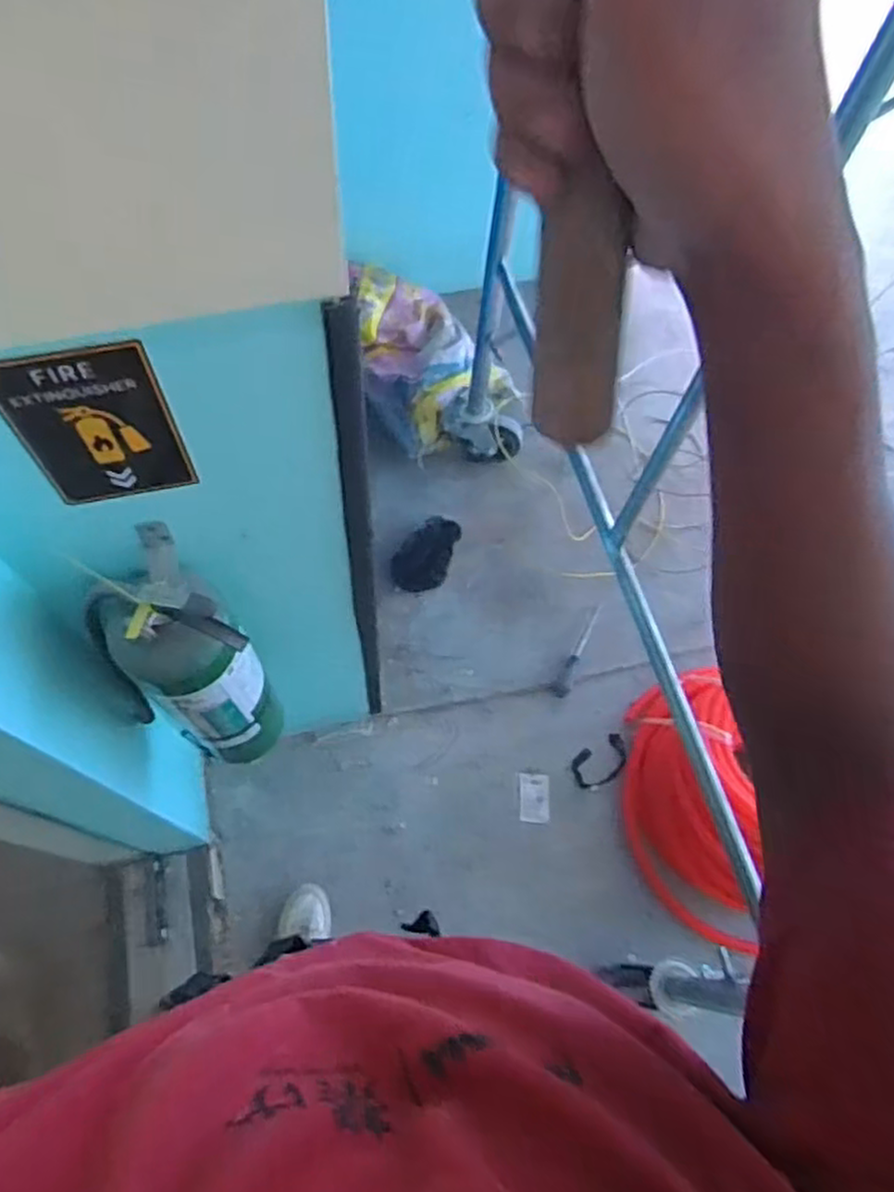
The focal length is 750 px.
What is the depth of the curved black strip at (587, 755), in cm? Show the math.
Opposite edges: (572, 780), (626, 747)
Physical span ≈ 12.7 cm
Apparent span = √((626 - 572)² + (780 - 747)²) = 63 px
Depth = focal length · physical span / apparent span = 750 · 12.7 / 63 = 151.2 cm
